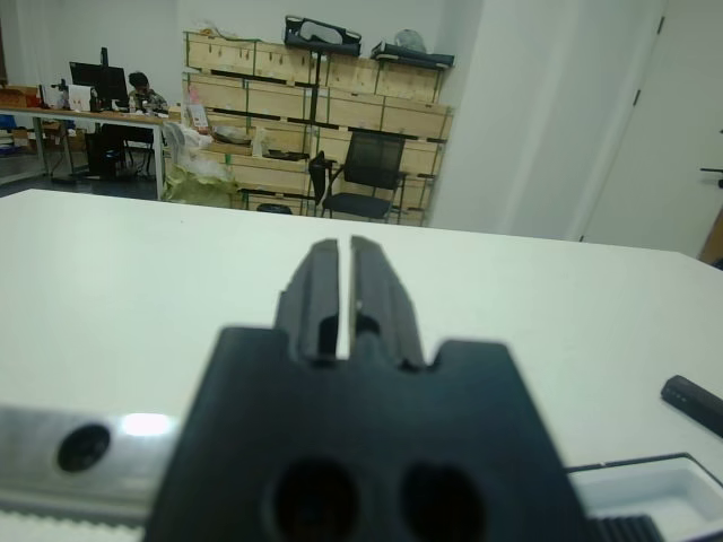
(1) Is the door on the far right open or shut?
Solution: The door looks shut.
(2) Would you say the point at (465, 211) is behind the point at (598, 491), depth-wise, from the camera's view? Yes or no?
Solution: yes
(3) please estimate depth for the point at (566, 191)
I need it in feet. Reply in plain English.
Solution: Roughly 9.2 feet.
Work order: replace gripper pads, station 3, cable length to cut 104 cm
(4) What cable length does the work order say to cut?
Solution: 104 cm
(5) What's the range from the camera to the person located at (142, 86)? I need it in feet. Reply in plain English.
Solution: The camera is 9.9 feet from the person located at (142, 86).
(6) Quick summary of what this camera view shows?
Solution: A dark gripper reaches over a mostly bare white table, with a stack of wooden crates, a chair and someone at a desk in the background.
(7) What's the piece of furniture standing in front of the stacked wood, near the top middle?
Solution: A black office chair
